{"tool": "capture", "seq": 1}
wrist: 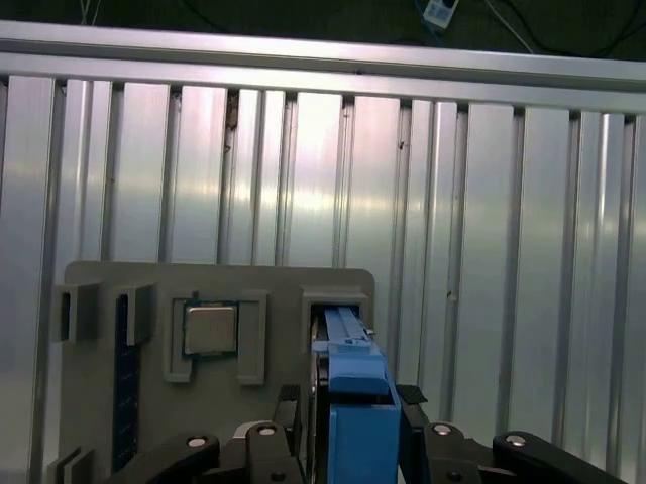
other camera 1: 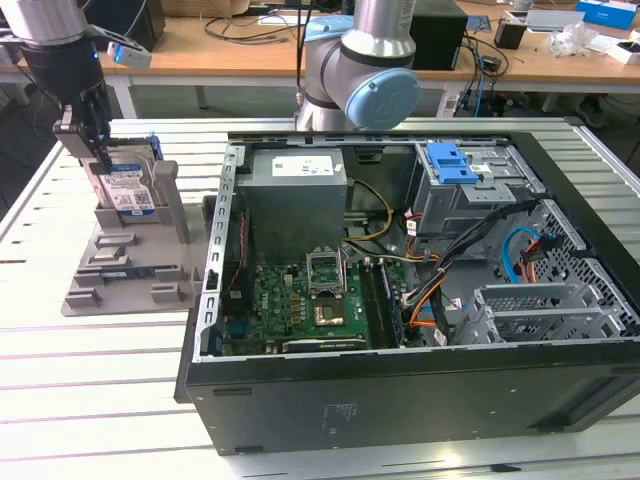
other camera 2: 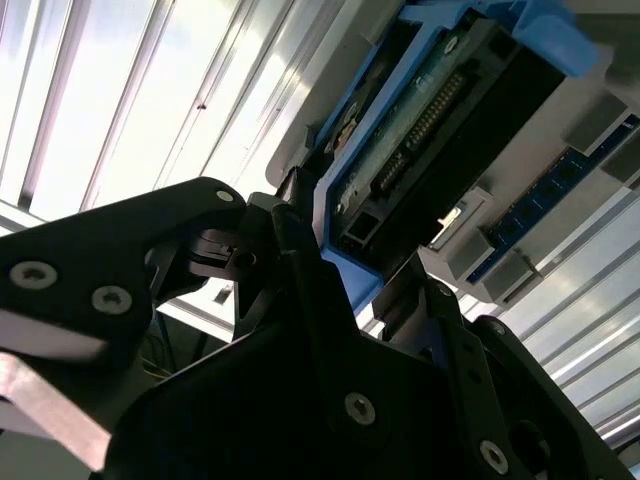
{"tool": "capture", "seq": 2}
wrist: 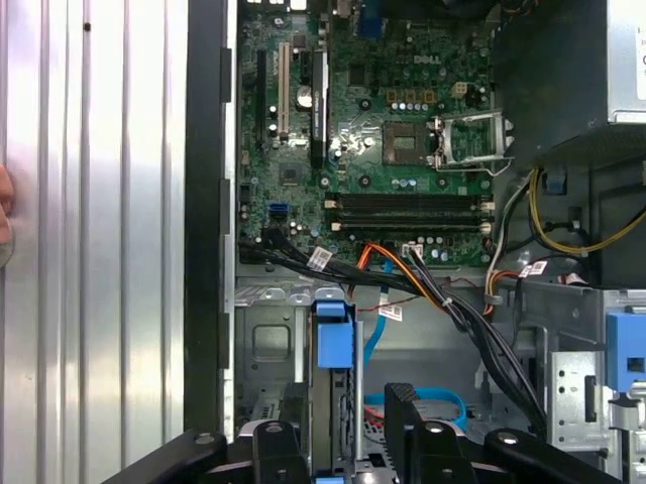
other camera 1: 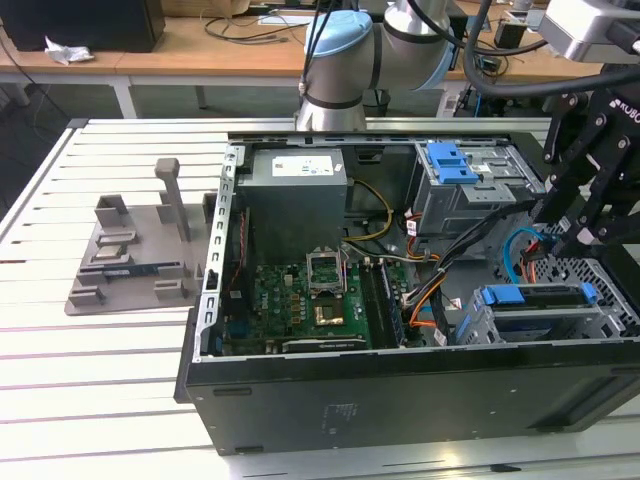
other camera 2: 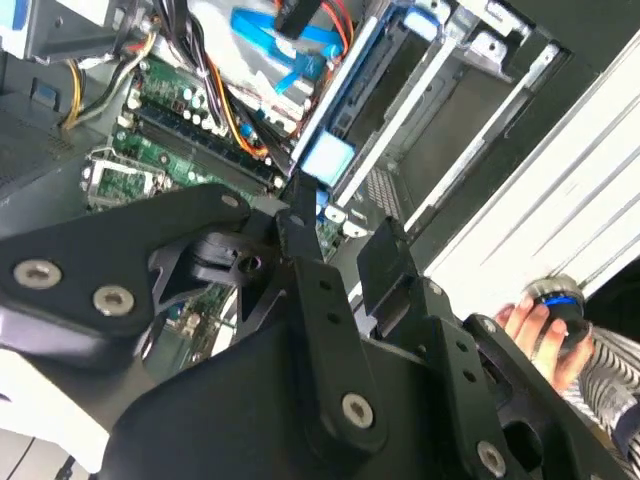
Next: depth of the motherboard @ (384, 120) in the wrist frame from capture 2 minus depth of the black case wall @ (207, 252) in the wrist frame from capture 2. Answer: 16.6 cm.
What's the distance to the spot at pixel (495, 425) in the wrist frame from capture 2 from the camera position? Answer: Maybe 37.5 cm.
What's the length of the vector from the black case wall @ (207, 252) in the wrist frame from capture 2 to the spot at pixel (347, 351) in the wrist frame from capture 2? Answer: Roughly 10.1 cm in a straight line.
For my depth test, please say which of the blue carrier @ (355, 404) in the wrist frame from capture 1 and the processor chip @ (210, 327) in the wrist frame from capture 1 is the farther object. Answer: the processor chip
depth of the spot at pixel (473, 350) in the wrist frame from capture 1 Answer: I'd estimate 27.5 cm.
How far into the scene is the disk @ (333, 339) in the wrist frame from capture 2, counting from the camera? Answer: Estimated at 24.0 cm.
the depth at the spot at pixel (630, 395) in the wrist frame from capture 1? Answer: Approximately 27.6 cm.
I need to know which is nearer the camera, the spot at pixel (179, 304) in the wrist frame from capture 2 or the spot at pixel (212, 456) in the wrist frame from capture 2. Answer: It's the spot at pixel (212, 456) in the wrist frame from capture 2.
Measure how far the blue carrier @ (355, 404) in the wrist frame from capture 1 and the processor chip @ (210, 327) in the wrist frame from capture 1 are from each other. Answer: About 16.1 cm apart.
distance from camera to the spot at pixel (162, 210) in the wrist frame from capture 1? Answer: Looks like 27.4 cm.
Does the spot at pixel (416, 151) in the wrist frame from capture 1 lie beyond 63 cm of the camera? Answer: No.
